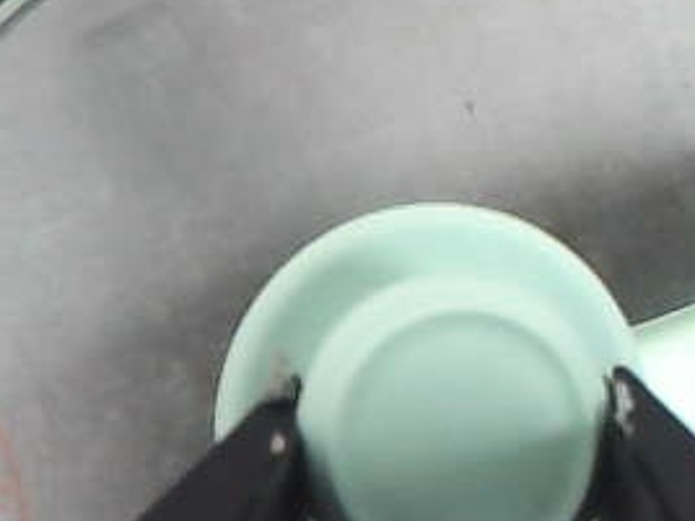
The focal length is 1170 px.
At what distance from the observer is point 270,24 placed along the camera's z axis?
1.255ft

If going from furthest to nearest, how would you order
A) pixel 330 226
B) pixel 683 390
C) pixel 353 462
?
pixel 330 226, pixel 683 390, pixel 353 462

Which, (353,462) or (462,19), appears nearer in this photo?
(353,462)

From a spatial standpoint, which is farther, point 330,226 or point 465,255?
point 330,226

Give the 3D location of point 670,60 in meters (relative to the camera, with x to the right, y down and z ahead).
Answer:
(0.109, -0.067, 0.387)

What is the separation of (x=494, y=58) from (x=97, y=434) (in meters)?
0.172

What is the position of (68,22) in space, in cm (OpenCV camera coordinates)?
(-3.9, -3.4, 16.7)

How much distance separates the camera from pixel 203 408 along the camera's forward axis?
0.379 meters

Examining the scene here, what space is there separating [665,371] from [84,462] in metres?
0.180

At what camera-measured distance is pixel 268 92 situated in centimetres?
38.4

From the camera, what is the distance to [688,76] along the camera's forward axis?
386 millimetres

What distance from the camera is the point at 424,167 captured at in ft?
1.262

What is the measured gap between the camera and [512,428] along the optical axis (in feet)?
0.353

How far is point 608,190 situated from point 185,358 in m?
0.146

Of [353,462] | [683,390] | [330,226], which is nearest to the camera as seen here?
[353,462]

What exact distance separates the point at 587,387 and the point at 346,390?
0.022 metres

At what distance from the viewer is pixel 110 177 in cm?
37.5

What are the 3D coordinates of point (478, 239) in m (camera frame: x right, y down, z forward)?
(0.013, -0.002, 0.118)

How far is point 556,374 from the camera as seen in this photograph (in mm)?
109

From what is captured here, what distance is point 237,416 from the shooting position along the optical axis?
0.421 ft

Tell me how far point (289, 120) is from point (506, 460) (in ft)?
0.938

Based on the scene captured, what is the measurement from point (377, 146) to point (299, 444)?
280mm

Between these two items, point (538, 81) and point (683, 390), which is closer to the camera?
point (683, 390)
